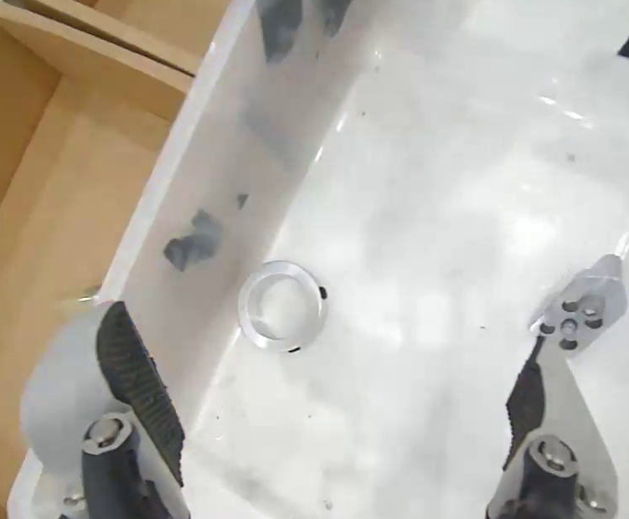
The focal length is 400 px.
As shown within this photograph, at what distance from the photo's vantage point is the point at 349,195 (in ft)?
0.762

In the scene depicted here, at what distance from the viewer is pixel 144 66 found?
21.2 cm

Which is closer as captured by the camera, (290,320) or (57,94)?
(290,320)

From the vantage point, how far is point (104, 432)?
8.1cm

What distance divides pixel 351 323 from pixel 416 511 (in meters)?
0.105

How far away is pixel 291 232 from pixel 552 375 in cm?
16.4

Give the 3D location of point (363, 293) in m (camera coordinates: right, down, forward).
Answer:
(0.027, 0.019, 0.219)

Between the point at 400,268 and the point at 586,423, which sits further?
the point at 400,268

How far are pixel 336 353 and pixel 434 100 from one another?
5.86 inches

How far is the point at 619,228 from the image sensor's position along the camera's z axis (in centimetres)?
19.2

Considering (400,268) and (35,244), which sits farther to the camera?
(35,244)

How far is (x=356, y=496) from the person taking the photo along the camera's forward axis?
19.8 cm

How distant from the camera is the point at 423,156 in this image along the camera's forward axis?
0.225 metres

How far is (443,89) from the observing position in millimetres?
229

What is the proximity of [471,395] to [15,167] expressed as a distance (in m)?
0.363

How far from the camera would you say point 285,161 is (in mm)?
229

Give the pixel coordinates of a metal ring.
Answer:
(282, 294)

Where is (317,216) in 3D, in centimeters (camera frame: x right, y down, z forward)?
(0.2, -2.4, 23.5)
